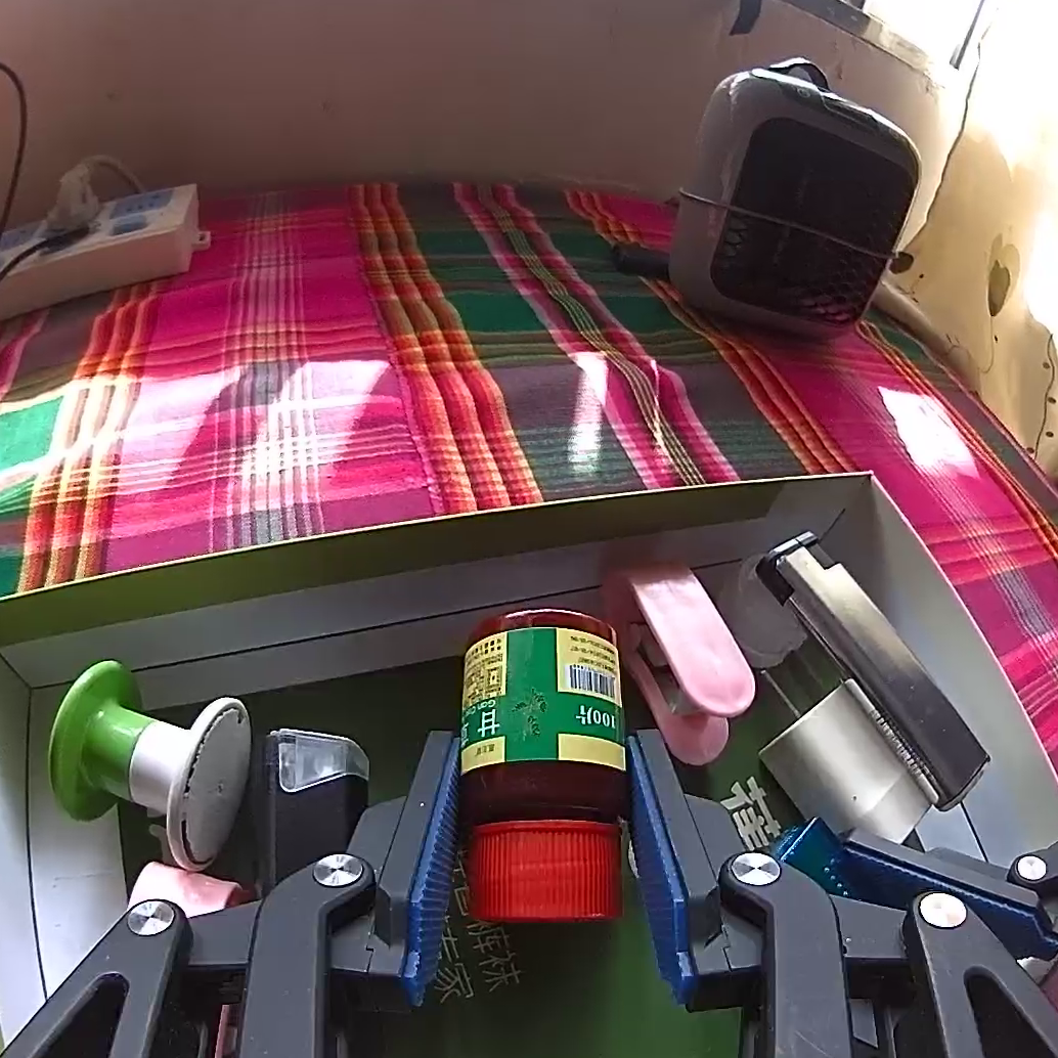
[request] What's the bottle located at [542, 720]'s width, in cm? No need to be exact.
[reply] 3 cm
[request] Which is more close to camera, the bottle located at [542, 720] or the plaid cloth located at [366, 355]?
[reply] The bottle
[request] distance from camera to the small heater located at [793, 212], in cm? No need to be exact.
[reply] 24 cm
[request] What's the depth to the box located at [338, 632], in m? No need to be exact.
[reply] 0.14 m
